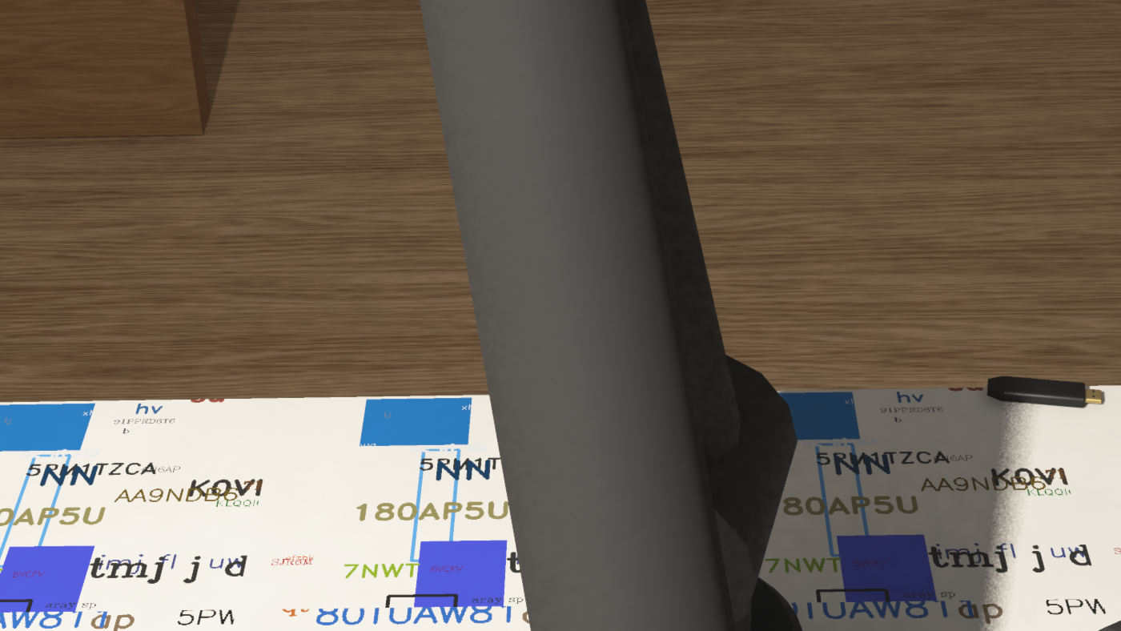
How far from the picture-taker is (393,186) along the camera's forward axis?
2.847 m

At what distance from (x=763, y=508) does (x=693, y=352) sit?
2.49 inches

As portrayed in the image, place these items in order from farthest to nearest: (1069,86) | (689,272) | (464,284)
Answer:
1. (1069,86)
2. (464,284)
3. (689,272)

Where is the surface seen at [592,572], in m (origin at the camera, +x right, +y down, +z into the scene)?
(0.008, 0.064, 0.520)

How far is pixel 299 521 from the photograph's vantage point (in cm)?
84.7

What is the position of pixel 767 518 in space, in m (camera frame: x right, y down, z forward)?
(0.067, 0.066, 0.681)

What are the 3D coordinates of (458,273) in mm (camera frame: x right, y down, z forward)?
(-130, -54, 2665)

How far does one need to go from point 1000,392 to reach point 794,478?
0.104 metres

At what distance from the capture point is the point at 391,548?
2.728 feet

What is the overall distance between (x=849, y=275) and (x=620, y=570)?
2149mm

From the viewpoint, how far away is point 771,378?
246.1 centimetres

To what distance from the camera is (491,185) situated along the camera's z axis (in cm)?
52.7

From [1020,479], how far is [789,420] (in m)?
0.181

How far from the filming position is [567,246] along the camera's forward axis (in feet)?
1.708

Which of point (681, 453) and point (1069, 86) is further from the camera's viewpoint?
point (1069, 86)

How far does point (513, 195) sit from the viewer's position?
1.717 feet

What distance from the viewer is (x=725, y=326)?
2551mm

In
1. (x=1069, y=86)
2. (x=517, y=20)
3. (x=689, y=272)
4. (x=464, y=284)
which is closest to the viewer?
(x=517, y=20)

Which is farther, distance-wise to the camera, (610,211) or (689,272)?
(689,272)

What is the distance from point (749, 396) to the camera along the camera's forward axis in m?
0.699

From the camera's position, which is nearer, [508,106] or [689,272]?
[508,106]

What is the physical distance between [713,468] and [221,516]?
26.5cm

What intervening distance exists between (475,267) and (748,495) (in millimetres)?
172
